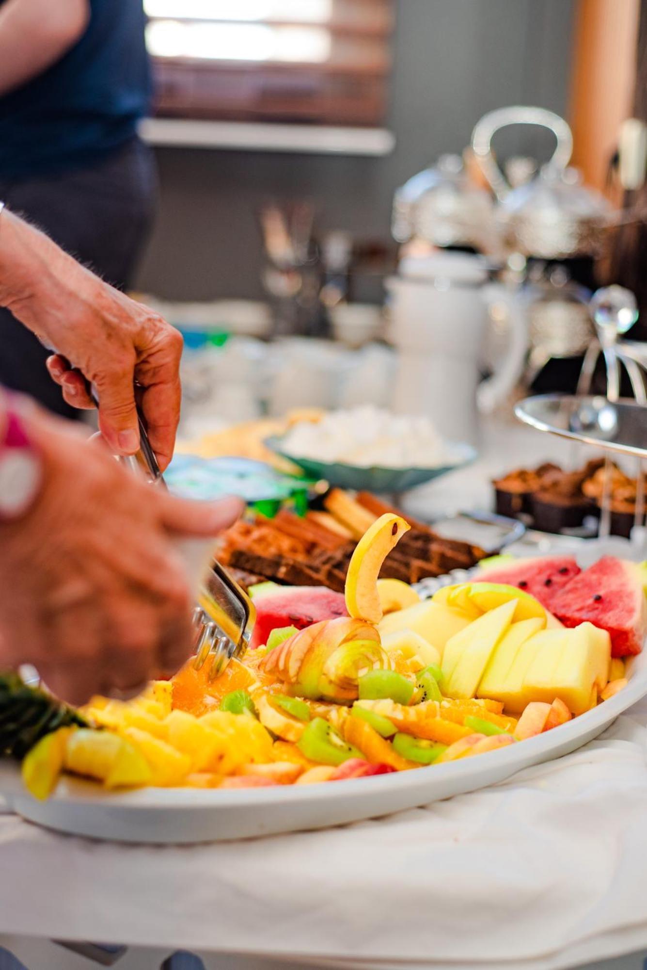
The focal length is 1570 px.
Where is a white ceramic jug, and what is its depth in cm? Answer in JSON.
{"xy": [450, 340], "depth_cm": 207.0}
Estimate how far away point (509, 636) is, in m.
1.181
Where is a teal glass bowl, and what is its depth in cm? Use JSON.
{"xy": [375, 472], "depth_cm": 168.5}
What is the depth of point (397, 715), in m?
1.078
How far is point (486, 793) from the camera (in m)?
1.053
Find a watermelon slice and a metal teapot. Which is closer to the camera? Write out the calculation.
Watermelon slice: at (535, 576), depth: about 131.5 cm
Metal teapot: at (544, 197), depth: about 223.0 cm
Depths: 131.5 < 223.0
Closer to the camera: watermelon slice
